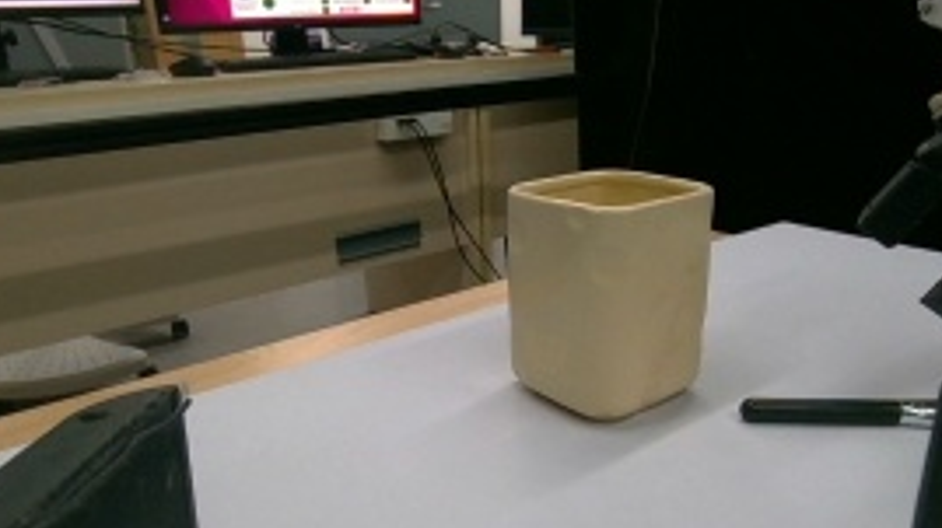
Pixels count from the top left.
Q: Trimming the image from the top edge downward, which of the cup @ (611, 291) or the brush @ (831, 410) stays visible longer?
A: the brush
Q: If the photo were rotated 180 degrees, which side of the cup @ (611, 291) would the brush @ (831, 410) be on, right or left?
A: left
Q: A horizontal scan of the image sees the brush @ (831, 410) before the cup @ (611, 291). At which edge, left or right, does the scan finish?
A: left
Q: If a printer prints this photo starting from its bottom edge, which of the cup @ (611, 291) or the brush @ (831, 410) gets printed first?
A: the brush
